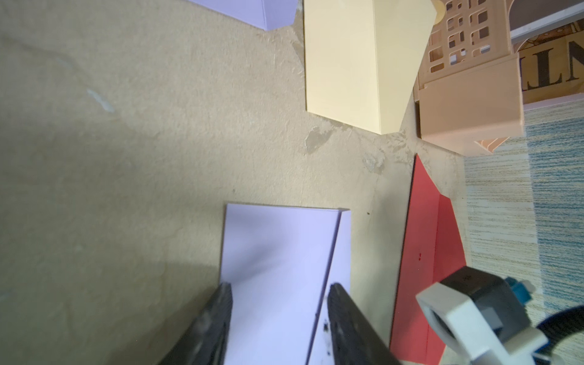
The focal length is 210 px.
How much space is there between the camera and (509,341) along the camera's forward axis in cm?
13.1

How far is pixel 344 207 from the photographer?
0.153 meters

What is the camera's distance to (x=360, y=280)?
0.162 meters

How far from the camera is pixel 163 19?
75 millimetres

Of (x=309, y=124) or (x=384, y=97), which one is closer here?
(x=309, y=124)

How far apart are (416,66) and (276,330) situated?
24.6cm

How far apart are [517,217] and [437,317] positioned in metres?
0.550

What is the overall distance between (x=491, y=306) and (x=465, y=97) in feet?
0.738

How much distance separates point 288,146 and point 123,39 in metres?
0.080

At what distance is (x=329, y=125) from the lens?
5.66 inches

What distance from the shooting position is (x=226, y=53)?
9.3cm

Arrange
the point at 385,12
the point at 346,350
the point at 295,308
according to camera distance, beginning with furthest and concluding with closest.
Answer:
the point at 385,12 → the point at 295,308 → the point at 346,350

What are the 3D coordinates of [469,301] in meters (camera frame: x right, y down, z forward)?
(0.108, 0.068, 0.133)

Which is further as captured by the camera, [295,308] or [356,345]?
[295,308]

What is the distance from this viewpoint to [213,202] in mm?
86

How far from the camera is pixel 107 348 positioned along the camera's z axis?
0.203 ft

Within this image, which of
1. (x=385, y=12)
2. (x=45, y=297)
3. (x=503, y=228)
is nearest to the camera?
(x=45, y=297)

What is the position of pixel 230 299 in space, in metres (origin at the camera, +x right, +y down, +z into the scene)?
(-0.025, 0.043, 0.082)

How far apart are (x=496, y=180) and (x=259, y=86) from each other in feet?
2.176

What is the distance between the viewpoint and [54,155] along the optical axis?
56 mm

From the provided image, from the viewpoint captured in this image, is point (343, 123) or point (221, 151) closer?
point (221, 151)

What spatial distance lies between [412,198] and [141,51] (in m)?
0.260

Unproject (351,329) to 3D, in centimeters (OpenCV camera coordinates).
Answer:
(2.1, 5.0, 7.7)
